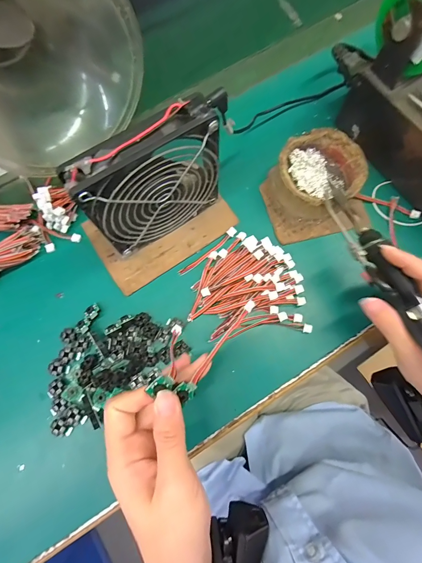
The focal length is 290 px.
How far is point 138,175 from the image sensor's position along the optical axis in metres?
0.219

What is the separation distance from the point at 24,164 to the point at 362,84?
34.1cm

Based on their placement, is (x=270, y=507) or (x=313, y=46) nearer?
(x=270, y=507)

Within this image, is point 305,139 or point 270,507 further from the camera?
point 305,139

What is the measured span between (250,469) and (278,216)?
30.2 cm

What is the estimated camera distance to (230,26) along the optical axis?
0.430m

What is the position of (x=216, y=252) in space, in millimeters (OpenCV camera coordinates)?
(6, -31, 306)

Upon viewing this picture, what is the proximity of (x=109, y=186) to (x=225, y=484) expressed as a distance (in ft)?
1.151

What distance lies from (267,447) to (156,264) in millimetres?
270

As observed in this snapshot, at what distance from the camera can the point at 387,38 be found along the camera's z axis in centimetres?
25.3

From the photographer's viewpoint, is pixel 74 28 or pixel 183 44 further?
pixel 183 44

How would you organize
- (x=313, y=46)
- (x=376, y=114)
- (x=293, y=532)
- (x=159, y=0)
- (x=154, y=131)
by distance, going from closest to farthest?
(x=154, y=131), (x=293, y=532), (x=376, y=114), (x=313, y=46), (x=159, y=0)

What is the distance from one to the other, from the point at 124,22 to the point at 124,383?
1.040ft

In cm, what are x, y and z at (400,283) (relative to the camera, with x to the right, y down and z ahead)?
(15.3, 0.2, 23.7)

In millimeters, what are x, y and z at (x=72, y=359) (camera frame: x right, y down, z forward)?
(-132, 75, 281)

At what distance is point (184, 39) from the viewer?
0.445 meters

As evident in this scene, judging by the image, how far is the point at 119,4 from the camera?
24.1 centimetres

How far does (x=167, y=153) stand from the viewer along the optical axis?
219 millimetres

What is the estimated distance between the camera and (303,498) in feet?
0.878

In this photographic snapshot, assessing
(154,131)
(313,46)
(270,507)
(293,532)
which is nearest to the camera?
(154,131)

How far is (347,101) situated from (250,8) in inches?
9.37

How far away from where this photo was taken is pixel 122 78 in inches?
11.86

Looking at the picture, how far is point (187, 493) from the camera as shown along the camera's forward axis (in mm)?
172
